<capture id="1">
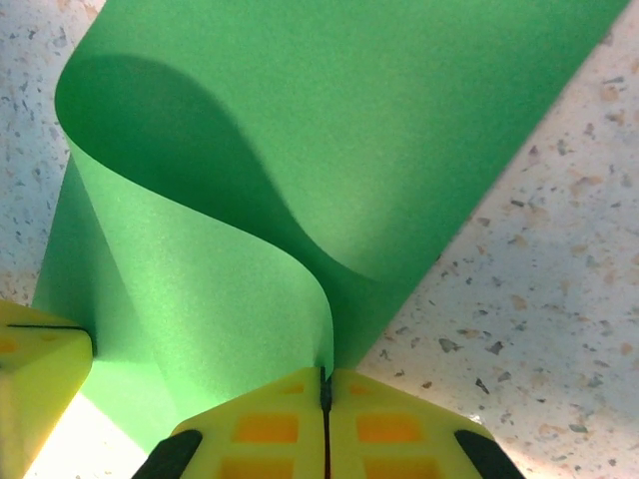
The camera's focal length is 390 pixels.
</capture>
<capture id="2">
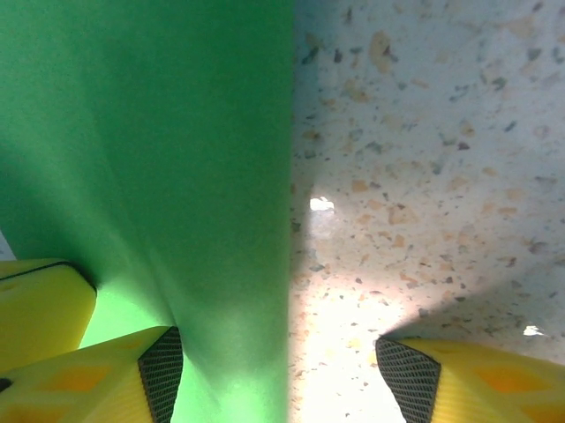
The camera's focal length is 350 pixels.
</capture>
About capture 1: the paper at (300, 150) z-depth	0.086m
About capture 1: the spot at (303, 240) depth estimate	0.091m
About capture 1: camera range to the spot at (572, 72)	0.068m
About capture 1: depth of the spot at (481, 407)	0.089m
